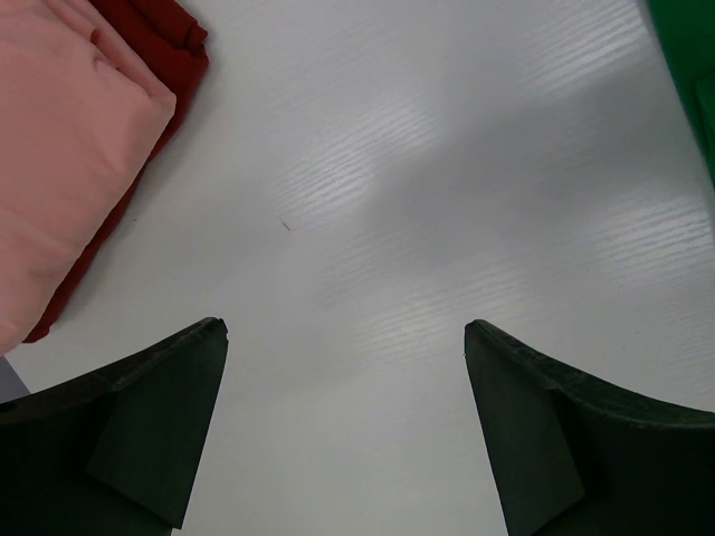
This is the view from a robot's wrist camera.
1. Tell me the distance from the camera to the surface at [8, 227]. No need to be exact.
About 0.24 m
2. Which is farther away in this picture, the surface at [172, 437] or the surface at [54, 162]?
The surface at [54, 162]
3. I'd like the distance from the camera to the surface at [137, 413]. No need to be exact.
About 0.09 m
